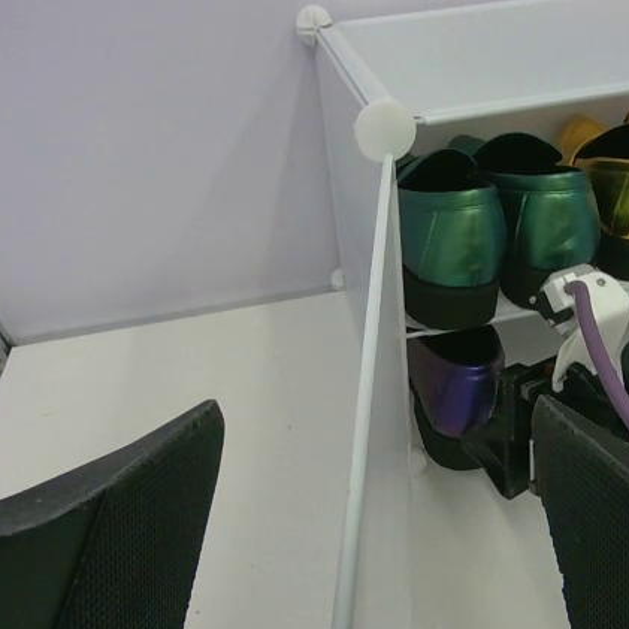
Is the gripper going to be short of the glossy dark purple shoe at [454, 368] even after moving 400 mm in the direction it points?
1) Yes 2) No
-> 2) No
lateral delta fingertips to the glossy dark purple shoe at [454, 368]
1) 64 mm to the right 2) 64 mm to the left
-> 1) 64 mm to the right
